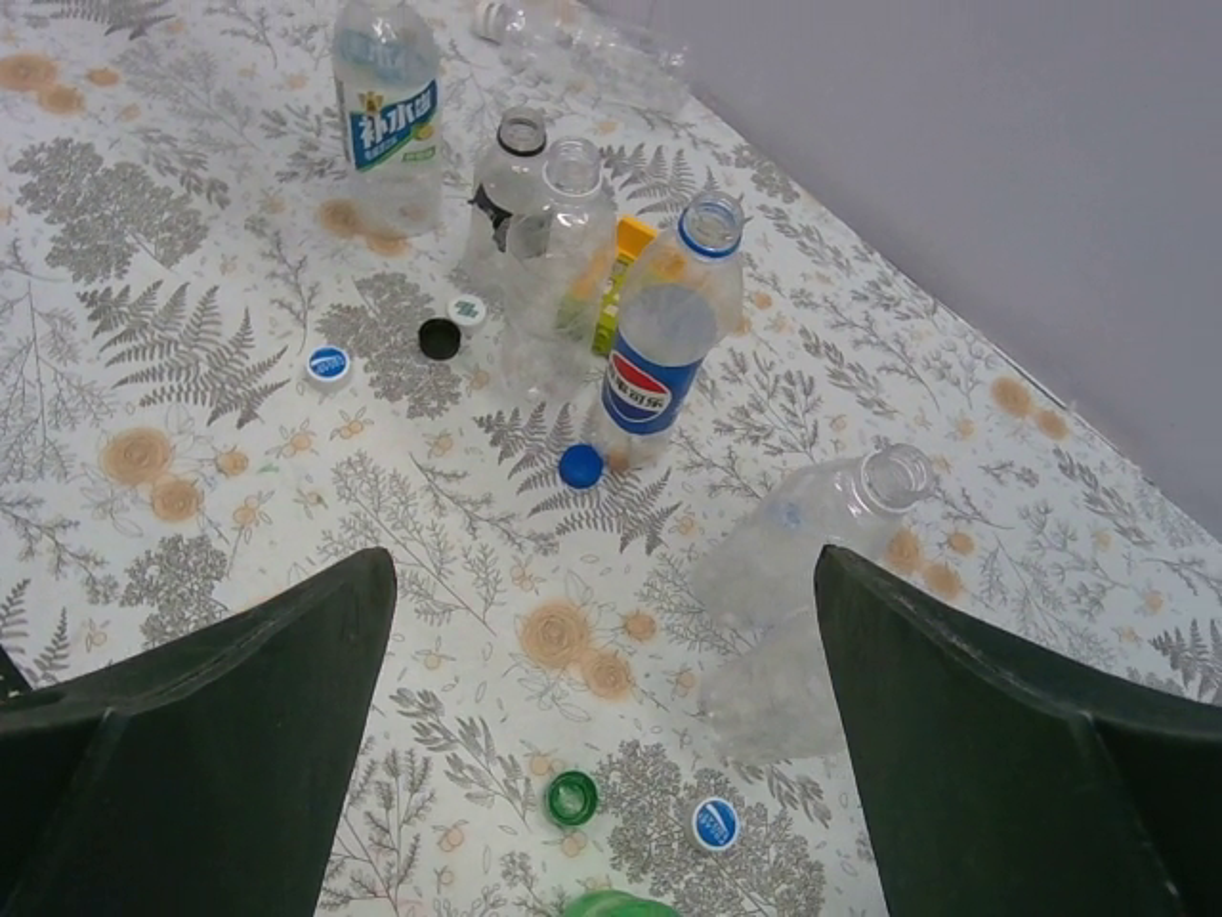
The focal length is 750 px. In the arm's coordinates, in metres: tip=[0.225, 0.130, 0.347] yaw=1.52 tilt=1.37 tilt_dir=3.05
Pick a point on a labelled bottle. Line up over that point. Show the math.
Labelled bottle: at (506, 190)
Spot straight below the gripper: (498, 762)
Gap right in the picture ≈ -0.028 m
Gap up in the picture ≈ 0.324 m
Picture right, in the arm's axes = (cos(yaw), sin(yaw)) = (cos(1.52), sin(1.52)) = (0.051, 0.999)
Picture up, in the arm's axes = (-sin(yaw), cos(yaw)) = (-0.999, 0.051)
Move = gap right × picture right + gap up × picture up = -0.028 × (0.051, 0.999) + 0.324 × (-0.999, 0.051) = (-0.325, -0.011) m
New position = tip + move = (0.225, 0.130) + (-0.325, -0.011) = (-0.100, 0.119) m
Length of the move = √((-0.325)² + (-0.011)²) = 0.325 m
Lined up to begin with (within 0.02 m)? 0.325 ≥ 0.02, so no
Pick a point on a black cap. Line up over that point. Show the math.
Black cap: at (440, 333)
Spot straight below the gripper: (498, 762)
Gap right in the picture ≈ -0.066 m
Gap up in the picture ≈ 0.290 m
Picture right, in the arm's axes = (cos(yaw), sin(yaw)) = (cos(1.52), sin(1.52)) = (0.051, 0.999)
Picture up, in the arm's axes = (-sin(yaw), cos(yaw)) = (-0.999, 0.051)
Move = gap right × picture right + gap up × picture up = -0.066 × (0.051, 0.999) + 0.290 × (-0.999, 0.051) = (-0.293, -0.051) m
New position = tip + move = (0.225, 0.130) + (-0.293, -0.051) = (-0.068, 0.079) m
Length of the move = √((-0.293)² + (-0.051)²) = 0.297 m
Lined up to begin with (within 0.02 m)? 0.297 ≥ 0.02, so no
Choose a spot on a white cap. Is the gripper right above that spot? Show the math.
White cap: at (468, 310)
Spot straight below the gripper: (498, 762)
Gap right in the picture ≈ -0.048 m
Gap up in the picture ≈ 0.311 m
Picture right, in the arm's axes = (cos(yaw), sin(yaw)) = (cos(1.52), sin(1.52)) = (0.051, 0.999)
Picture up, in the arm's axes = (-sin(yaw), cos(yaw)) = (-0.999, 0.051)
Move = gap right × picture right + gap up × picture up = -0.048 × (0.051, 0.999) + 0.311 × (-0.999, 0.051) = (-0.313, -0.032) m
New position = tip + move = (0.225, 0.130) + (-0.313, -0.032) = (-0.088, 0.098) m
Length of the move = √((-0.313)² + (-0.032)²) = 0.315 m
Lined up (within 0.02 m)? 0.315 ≥ 0.02, so no
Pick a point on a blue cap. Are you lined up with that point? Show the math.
Blue cap: at (579, 463)
Spot straight below the gripper: (498, 762)
Gap right in the picture ≈ 0.040 m
Gap up in the picture ≈ 0.195 m
Picture right, in the arm's axes = (cos(yaw), sin(yaw)) = (cos(1.52), sin(1.52)) = (0.051, 0.999)
Picture up, in the arm's axes = (-sin(yaw), cos(yaw)) = (-0.999, 0.051)
Move = gap right × picture right + gap up × picture up = 0.040 × (0.051, 0.999) + 0.195 × (-0.999, 0.051) = (-0.193, 0.050) m
New position = tip + move = (0.225, 0.130) + (-0.193, 0.050) = (0.032, 0.180) m
Length of the move = √((-0.193)² + 0.050²) = 0.199 m
Lined up (within 0.02 m)? 0.199 ≥ 0.02, so no
